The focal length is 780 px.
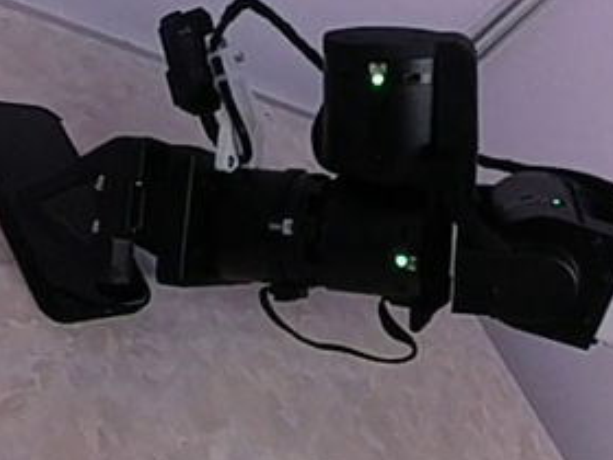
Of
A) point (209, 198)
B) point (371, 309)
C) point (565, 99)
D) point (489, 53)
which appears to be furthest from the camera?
point (489, 53)

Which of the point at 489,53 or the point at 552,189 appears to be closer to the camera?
the point at 552,189

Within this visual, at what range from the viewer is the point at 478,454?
24.31 inches

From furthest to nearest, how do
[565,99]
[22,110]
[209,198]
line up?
[565,99] > [22,110] > [209,198]

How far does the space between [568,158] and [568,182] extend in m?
0.543

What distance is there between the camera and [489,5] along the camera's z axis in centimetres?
89.2

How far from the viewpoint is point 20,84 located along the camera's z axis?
1.605 feet

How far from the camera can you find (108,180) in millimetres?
351

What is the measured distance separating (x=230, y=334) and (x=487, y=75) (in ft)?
1.921

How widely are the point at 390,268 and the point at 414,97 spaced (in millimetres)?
78

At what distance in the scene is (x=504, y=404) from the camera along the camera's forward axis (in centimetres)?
72.0

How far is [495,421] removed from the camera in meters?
0.685

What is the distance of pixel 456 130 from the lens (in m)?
0.328

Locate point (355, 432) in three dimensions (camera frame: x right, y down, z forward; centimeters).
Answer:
(3.3, 13.7, 51.3)

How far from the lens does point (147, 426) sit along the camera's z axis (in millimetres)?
381

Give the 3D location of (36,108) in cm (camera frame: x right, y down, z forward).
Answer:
(-17.1, -7.6, 46.5)

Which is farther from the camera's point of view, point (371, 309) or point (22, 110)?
point (371, 309)

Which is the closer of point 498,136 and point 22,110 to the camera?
point 22,110

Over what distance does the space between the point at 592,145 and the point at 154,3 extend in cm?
50.8

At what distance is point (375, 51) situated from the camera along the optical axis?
320 millimetres

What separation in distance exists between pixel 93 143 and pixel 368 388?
0.265 metres

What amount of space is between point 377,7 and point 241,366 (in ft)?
1.570

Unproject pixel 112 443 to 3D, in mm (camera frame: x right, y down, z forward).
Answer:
(-94, 103, 357)
